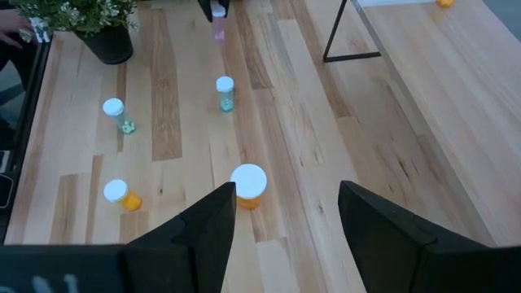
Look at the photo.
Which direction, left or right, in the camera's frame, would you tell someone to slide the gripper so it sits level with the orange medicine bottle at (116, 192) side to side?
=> left
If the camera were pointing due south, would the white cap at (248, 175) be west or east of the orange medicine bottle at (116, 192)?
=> west
